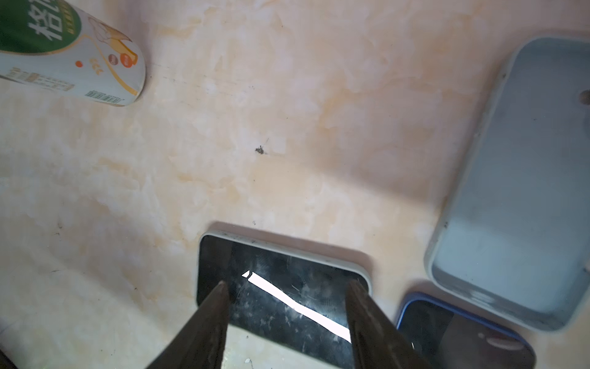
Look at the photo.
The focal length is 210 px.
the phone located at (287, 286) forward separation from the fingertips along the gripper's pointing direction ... 50 mm
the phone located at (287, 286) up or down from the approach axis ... down
